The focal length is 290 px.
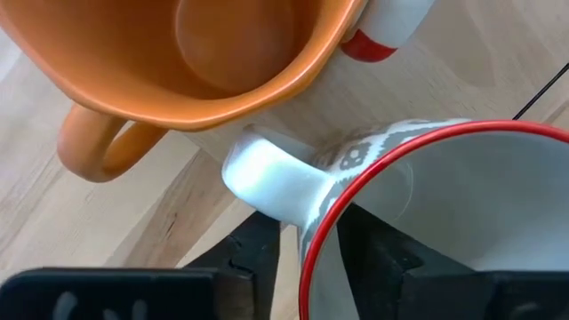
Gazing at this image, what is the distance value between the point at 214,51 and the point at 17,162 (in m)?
0.18

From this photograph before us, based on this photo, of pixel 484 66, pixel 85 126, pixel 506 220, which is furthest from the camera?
pixel 484 66

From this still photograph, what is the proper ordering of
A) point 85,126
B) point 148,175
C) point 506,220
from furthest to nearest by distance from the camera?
point 148,175 > point 506,220 > point 85,126

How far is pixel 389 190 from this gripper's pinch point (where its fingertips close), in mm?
61

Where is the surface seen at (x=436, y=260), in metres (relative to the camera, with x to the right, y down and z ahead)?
(0.033, 0.021, 0.062)

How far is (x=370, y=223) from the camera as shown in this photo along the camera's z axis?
0.269ft

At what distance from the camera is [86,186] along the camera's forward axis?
210 mm

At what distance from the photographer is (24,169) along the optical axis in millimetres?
209

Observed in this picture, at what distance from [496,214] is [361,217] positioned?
0.239 ft

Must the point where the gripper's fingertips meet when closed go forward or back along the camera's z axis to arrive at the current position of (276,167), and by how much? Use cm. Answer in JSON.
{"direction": "back", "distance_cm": 3.5}

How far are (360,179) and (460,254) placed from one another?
92mm

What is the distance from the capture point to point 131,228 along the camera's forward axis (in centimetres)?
21.6

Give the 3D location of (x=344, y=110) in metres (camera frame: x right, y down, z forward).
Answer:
(0.030, -0.027, 0.150)

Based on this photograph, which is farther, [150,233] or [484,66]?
[150,233]

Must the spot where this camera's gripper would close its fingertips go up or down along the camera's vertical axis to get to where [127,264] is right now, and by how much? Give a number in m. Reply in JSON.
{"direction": "down", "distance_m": 0.061}

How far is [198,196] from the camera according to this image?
209 millimetres

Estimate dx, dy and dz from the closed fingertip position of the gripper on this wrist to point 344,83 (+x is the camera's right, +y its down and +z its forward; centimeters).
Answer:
(1.9, -6.0, 3.7)

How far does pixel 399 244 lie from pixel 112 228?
0.22 metres

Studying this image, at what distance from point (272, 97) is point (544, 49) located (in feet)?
0.52

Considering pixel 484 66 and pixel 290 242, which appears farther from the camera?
pixel 290 242

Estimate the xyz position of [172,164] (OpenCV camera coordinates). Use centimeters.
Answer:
(-8.2, 0.2, 20.5)

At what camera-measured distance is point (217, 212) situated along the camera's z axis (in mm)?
211

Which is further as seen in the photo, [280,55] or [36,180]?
[36,180]

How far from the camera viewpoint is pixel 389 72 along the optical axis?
0.476ft

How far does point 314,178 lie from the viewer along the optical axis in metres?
0.08

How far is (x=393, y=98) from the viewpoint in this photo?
148 mm

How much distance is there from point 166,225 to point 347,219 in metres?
0.17
